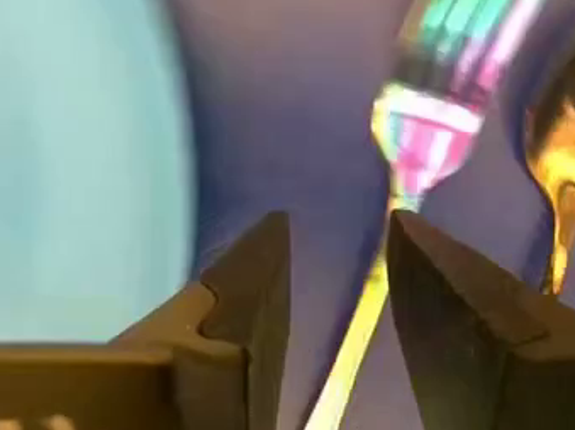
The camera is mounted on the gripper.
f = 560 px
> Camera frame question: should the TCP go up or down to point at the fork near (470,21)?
up
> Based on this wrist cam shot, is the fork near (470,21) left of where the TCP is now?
no
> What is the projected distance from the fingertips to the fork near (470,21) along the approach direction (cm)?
4.1 cm
